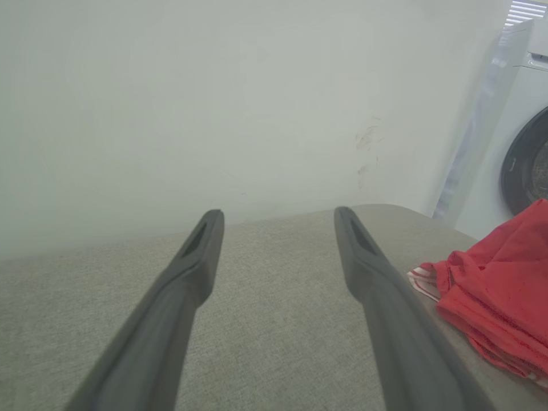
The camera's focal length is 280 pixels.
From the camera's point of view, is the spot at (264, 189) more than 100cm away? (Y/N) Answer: N
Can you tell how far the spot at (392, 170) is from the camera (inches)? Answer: 33.1in
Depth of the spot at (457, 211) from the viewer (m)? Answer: 0.993m
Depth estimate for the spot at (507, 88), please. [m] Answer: 0.810m
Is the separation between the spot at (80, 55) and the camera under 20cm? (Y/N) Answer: N
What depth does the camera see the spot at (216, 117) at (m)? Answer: 0.515m
